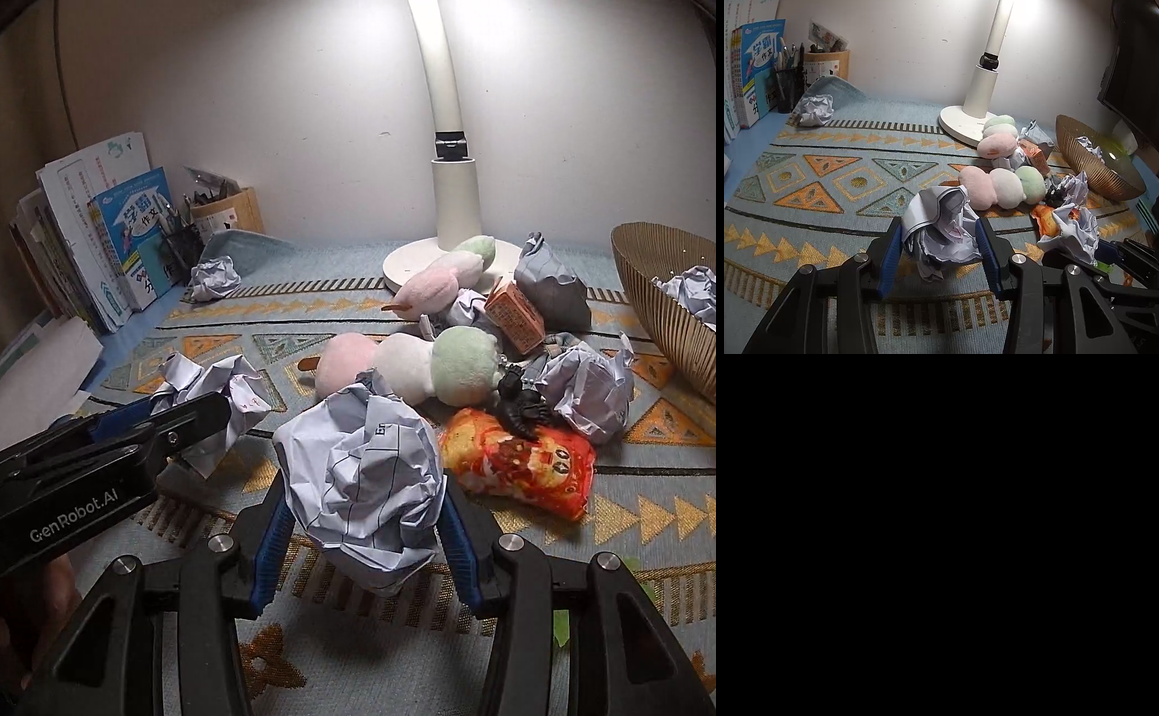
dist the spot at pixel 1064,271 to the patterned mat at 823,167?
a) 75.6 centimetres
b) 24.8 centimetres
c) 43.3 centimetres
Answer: b
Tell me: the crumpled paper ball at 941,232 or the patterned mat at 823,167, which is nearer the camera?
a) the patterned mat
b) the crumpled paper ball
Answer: b
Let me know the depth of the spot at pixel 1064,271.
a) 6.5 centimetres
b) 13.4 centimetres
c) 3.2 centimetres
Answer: a
